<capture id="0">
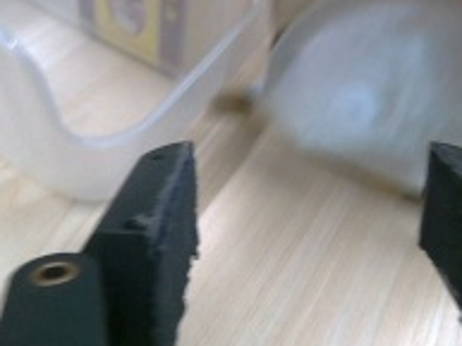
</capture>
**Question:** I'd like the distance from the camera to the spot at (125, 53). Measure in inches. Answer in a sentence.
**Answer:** The spot at (125, 53) is at a depth of 10.4 in.

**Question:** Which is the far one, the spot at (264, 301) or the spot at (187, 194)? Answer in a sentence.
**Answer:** For the spot at (264, 301) versus the spot at (187, 194), the deeper object is the spot at (264, 301).

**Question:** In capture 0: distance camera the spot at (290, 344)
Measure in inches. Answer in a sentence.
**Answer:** The z-distance from the camera to the spot at (290, 344) is 7.6 in.

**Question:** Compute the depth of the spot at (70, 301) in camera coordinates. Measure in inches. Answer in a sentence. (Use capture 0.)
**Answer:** In camera coordinates, the spot at (70, 301) has a depth of 2.5 in.

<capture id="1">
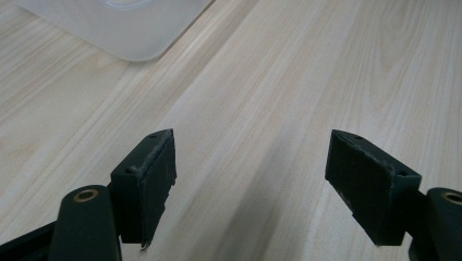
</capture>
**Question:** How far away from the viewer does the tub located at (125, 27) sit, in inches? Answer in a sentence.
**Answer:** The distance from the camera to the tub located at (125, 27) comes out to 6.9 in.

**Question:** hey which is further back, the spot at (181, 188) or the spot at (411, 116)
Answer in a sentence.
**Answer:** Checking the spot at (181, 188) against the spot at (411, 116), the farther from the camera turns out to be the spot at (411, 116).

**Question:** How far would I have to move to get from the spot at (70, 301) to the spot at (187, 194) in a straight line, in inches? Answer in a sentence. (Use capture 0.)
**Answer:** The spot at (187, 194) lies at a distance from the spot at (70, 301) of about 1.4 in.

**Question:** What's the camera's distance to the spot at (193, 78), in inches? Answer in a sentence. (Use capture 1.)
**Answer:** The spot at (193, 78) lies at roughly 6.4 in from the camera.

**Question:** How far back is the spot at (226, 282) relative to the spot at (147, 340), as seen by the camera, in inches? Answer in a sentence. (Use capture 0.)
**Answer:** The spot at (226, 282) is farther from the camera than the spot at (147, 340) by 5.0 in.

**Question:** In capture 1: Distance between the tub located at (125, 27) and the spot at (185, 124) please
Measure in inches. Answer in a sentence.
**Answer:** The tub located at (125, 27) and the spot at (185, 124) sit about 3.7 in from each other.

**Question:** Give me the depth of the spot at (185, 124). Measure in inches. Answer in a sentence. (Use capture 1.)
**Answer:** The depth of the spot at (185, 124) is 5.8 in.

